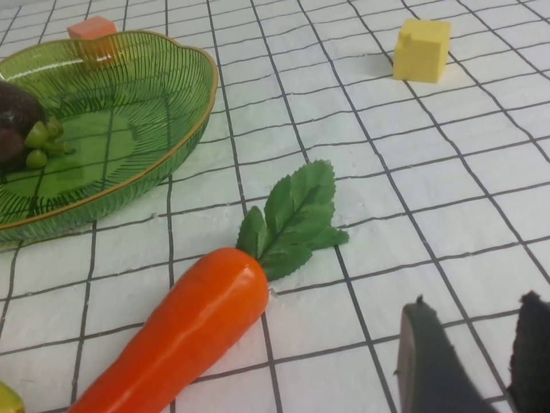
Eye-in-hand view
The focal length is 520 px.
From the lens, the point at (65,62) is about 45cm away.
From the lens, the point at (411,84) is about 40cm away.
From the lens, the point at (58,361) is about 11cm away.
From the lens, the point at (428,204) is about 30cm away.
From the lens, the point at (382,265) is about 27cm away.
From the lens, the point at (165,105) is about 42cm away.
